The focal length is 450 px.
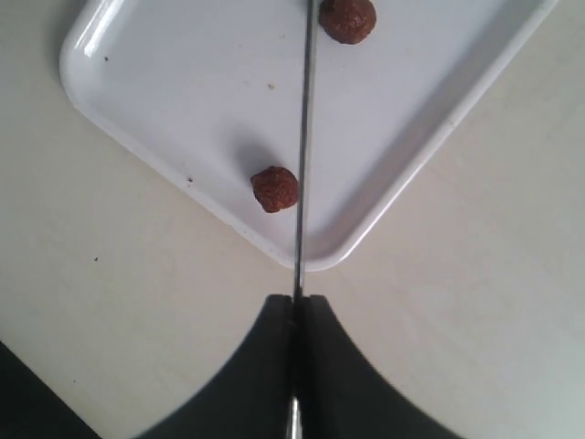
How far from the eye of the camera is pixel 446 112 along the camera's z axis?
0.767ft

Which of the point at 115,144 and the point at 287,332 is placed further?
the point at 115,144

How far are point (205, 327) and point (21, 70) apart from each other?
0.181 m

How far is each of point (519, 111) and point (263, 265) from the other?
0.160 m

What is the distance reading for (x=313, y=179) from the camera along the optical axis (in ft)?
0.818

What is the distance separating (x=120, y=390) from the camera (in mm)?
284

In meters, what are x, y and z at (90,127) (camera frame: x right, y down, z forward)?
(-0.114, -0.042, 0.258)

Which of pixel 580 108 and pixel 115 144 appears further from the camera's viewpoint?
pixel 115 144

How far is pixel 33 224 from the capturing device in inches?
10.68

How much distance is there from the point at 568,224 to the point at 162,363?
0.245 meters

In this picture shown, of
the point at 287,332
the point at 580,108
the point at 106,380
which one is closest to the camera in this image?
the point at 287,332

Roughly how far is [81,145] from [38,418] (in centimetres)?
18.5

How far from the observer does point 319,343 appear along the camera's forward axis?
0.293ft

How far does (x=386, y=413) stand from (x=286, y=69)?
0.664ft

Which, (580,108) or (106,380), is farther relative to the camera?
(106,380)

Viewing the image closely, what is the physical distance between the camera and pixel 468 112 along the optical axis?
236mm

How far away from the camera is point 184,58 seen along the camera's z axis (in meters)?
0.246

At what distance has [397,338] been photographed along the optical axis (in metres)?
0.261

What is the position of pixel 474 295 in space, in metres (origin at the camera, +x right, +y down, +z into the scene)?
(0.102, 0.052, 0.252)

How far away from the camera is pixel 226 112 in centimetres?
24.8

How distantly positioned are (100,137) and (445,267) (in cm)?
20.8

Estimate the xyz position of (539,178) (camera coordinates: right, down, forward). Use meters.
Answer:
(0.130, -0.012, 0.238)

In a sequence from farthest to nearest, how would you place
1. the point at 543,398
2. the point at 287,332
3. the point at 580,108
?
1. the point at 543,398
2. the point at 580,108
3. the point at 287,332
